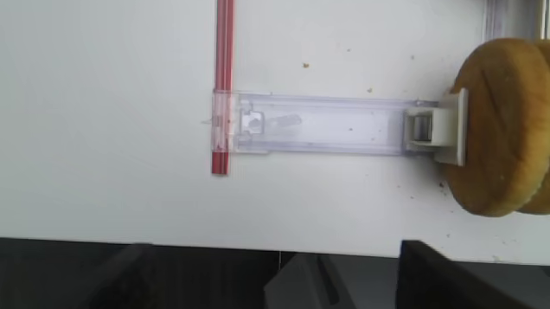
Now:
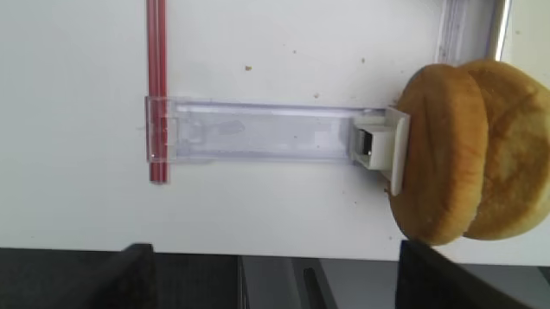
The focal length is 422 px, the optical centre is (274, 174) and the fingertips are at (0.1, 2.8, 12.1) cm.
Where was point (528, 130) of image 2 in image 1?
out of view
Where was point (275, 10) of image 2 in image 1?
[331, 12]
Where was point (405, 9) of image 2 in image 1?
[449, 11]
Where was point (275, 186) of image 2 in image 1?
[331, 179]
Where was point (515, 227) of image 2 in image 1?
out of view
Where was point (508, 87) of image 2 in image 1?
out of view
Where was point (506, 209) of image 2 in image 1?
out of view
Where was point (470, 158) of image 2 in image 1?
[540, 106]
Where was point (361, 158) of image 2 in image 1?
[418, 143]
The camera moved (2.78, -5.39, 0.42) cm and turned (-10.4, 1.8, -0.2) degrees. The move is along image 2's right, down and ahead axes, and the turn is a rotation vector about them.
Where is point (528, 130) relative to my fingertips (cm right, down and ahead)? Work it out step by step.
In image 1: out of view, so can't triangulate
Depth by eye ≈ 18.5 cm
Right of the camera = (x - centre x) · depth / focal length = (528 - 274) · 18.5 / 422 = 11.1 cm
Down from the camera = (y - centre y) · depth / focal length = (130 - 174) · 18.5 / 422 = -1.9 cm
From the fingertips = (right, down, depth) - fingertips = (11.1, -1.9, 18.5) - (0.1, 2.8, 12.1) = (11.0, -4.7, 6.4) cm
Is that point where the fingertips would close? no
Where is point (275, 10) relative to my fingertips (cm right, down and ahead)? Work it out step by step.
In image 1: (331, 12)
Lens distortion: small
With the camera's turn undone = (331, 12) rotated by (10.4, -1.8, 0.2) degrees = (323, -83)
Parallax in y = -83 - 10 = -93 px
Pixels from centre = -83 - 174 = -257 px
Depth = (focal length · move down - pixels from centre · move ahead) / parallax = (422 · (-5.39) - (-257) · 0.42) / (-93) = (-2274.58 - (-107.94)) / (-93) = -2166.64 / (-93) = 23.3 cm
Right of the camera = (x - centre x) · depth / focal length = (275 - 274) · 23.3 / 422 = 0.1 cm
Down from the camera = (y - centre y) · depth / focal length = (10 - 174) · 23.3 / 422 = -9.1 cm
From the fingertips = (right, down, depth) - fingertips = (0.1, -9.1, 23.3) - (0.1, 2.8, 12.1) = (0.0, -11.9, 11.2) cm
Is that point where the fingertips would close? no
